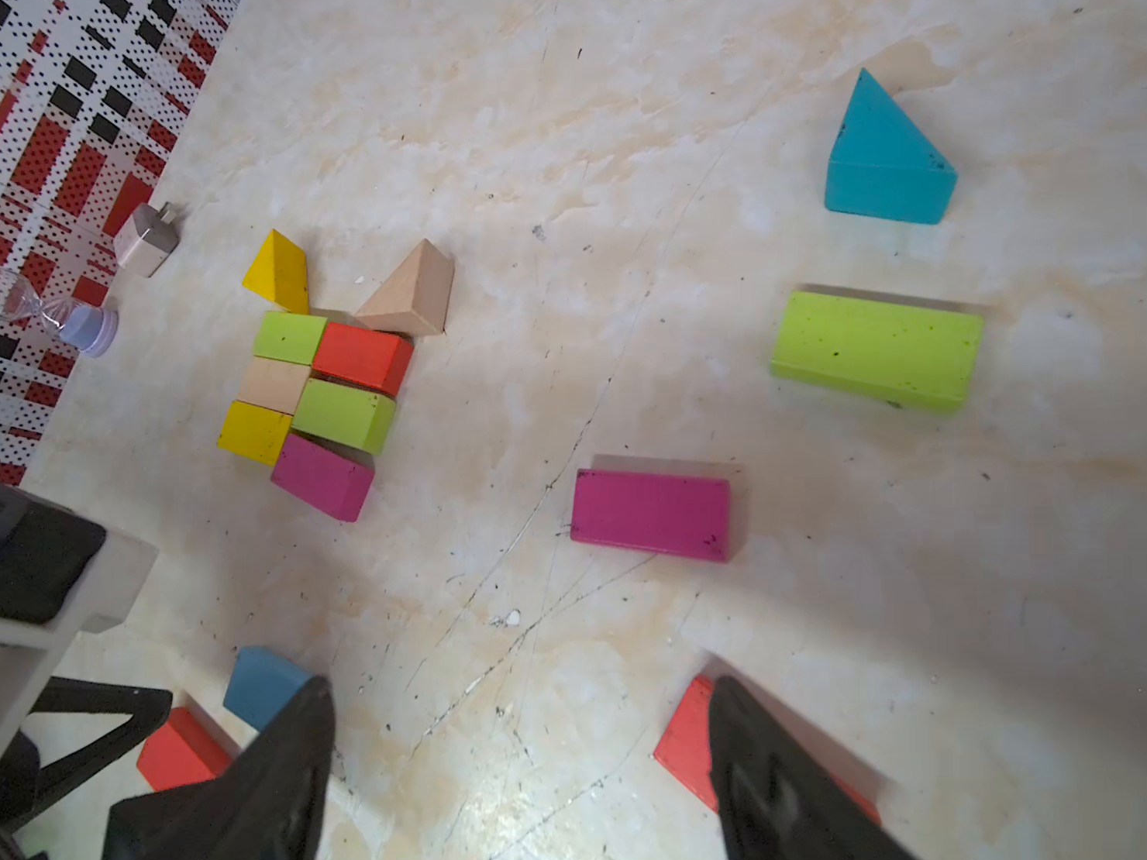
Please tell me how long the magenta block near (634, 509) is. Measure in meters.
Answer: 0.059 meters
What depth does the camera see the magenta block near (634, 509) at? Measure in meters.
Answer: 0.207 meters
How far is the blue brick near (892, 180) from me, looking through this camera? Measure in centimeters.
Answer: 19.1 centimeters
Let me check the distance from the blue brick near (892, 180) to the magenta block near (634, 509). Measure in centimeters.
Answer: 14.8 centimeters
